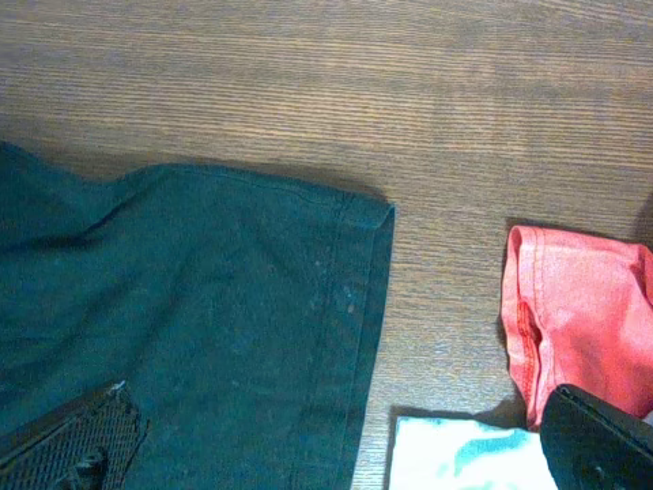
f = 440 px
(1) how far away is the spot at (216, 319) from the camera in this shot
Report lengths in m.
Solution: ~0.250 m.
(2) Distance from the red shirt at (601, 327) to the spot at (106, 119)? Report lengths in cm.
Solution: ~31.7 cm.
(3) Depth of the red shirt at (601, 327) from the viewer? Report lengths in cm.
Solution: ~25.6 cm.
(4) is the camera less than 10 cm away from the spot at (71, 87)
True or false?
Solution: False.
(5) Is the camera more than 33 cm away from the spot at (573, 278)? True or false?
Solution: False.
